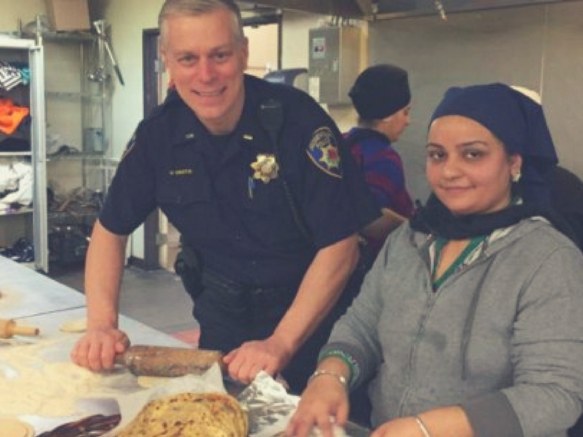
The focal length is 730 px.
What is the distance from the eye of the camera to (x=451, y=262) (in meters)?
1.42

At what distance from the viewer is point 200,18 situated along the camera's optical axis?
64.5 inches

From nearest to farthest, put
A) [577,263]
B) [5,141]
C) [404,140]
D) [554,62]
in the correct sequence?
[577,263] < [554,62] < [404,140] < [5,141]

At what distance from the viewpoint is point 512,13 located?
315 cm

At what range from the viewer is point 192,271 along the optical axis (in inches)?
81.4

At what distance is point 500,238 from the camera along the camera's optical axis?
135cm

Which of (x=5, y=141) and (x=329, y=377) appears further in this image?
(x=5, y=141)

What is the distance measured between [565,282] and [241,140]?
0.94 meters

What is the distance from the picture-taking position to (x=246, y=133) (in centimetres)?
190

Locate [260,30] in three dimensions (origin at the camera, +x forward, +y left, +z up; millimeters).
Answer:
(6183, 265, 1592)

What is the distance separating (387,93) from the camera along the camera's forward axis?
105 inches

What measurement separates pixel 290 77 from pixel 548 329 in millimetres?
3244

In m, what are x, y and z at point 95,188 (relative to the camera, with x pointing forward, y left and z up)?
(6.97, 1.86, 0.28)

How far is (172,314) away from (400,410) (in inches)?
158

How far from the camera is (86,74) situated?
269 inches

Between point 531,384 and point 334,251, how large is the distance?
691 mm

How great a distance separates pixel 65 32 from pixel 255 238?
5.13 metres

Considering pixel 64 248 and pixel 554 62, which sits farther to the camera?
pixel 64 248

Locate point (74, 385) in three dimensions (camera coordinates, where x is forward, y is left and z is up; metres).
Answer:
(1.63, 0.48, -0.37)

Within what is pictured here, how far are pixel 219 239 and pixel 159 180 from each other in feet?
0.77

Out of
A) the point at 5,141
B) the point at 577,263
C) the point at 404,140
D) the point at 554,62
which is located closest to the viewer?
the point at 577,263

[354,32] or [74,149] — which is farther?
[74,149]

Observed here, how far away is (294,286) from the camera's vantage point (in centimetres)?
195
